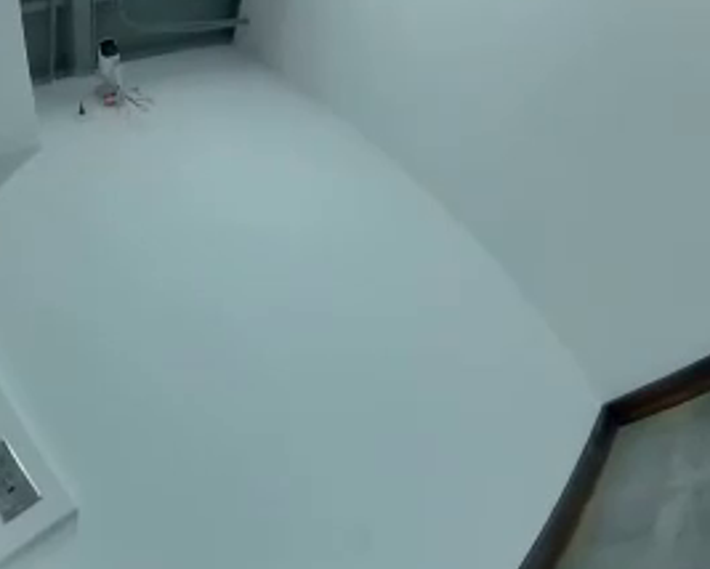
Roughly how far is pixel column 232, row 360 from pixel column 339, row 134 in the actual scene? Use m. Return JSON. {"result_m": 1.62}
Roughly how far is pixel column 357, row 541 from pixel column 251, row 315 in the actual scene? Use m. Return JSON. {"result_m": 0.83}
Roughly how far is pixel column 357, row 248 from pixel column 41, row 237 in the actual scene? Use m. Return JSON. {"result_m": 1.27}
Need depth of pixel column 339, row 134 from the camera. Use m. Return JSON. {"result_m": 2.42}
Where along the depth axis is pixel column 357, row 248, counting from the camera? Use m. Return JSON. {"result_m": 1.85}
